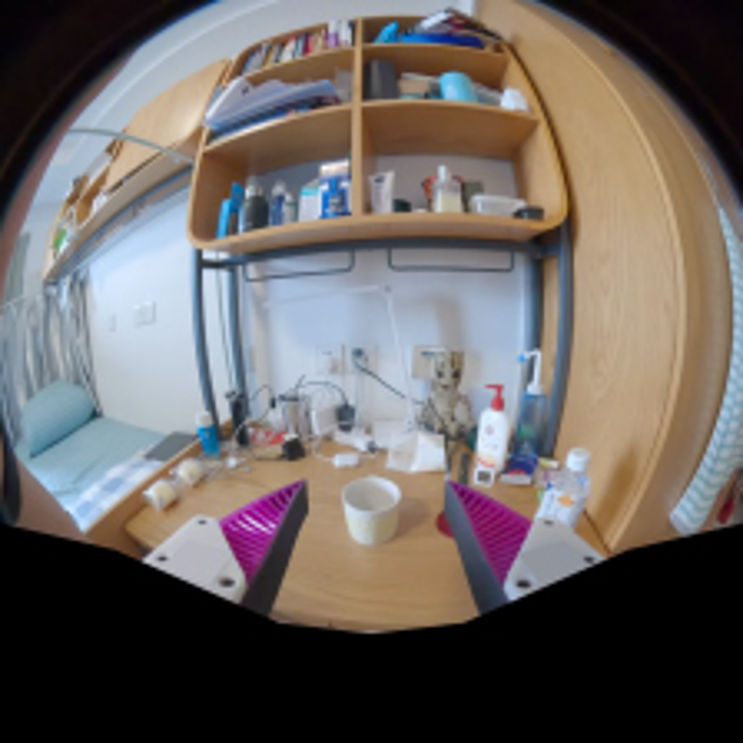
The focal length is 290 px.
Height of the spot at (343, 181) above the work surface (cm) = 61.2
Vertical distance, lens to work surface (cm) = 36.9
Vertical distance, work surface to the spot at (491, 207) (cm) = 53.8
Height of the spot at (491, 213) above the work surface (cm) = 52.7
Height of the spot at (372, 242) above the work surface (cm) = 49.1
